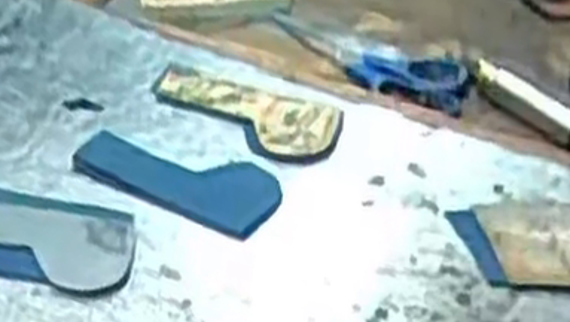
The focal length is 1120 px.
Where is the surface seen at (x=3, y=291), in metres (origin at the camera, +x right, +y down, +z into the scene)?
(-0.161, 0.074, 0.636)

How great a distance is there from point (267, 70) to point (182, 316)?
240 millimetres

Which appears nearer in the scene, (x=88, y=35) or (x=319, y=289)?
(x=319, y=289)

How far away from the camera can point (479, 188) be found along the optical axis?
70.2 centimetres

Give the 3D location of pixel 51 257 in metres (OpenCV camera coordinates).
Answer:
(-0.136, 0.056, 0.648)

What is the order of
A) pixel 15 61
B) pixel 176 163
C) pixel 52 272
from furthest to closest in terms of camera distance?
pixel 15 61 > pixel 176 163 > pixel 52 272

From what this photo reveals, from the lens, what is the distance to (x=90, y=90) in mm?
776

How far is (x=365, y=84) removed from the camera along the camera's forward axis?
822 millimetres

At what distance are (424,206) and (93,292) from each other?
210mm

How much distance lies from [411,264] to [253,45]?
26.3 cm

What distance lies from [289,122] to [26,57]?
0.672 feet

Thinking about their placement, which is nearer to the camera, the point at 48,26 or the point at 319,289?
the point at 319,289

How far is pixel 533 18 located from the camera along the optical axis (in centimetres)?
88.9

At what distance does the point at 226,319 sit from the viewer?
0.624m

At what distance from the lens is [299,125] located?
2.421 ft

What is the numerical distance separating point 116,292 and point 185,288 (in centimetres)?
3.9

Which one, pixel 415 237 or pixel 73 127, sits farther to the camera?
pixel 73 127

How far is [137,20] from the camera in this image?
2.800 ft

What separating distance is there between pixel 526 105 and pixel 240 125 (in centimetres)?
20.0

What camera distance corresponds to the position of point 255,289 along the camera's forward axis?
64.8 cm

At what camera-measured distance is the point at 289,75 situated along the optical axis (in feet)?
2.670

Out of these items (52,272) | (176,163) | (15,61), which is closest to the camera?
(52,272)

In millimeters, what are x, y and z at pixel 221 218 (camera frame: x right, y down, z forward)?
(-39, 35, 681)
